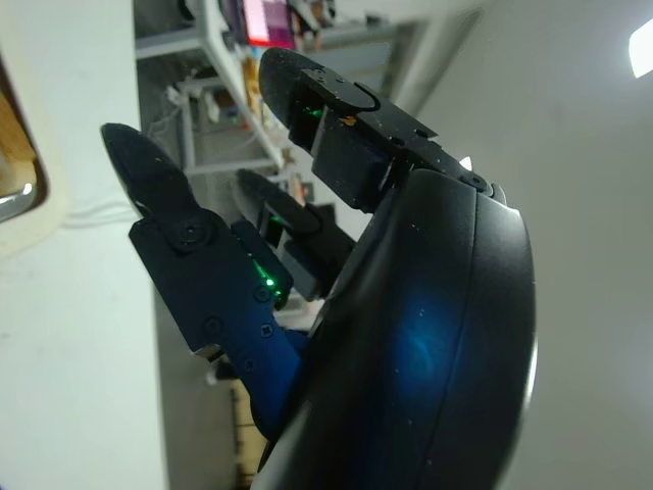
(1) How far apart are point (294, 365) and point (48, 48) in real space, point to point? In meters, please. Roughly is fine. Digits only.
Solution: 0.5
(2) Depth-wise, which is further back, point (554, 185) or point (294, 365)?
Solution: point (554, 185)
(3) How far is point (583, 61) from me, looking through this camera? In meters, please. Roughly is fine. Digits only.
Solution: 2.0
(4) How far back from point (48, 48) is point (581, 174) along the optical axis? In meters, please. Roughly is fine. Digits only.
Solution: 1.7
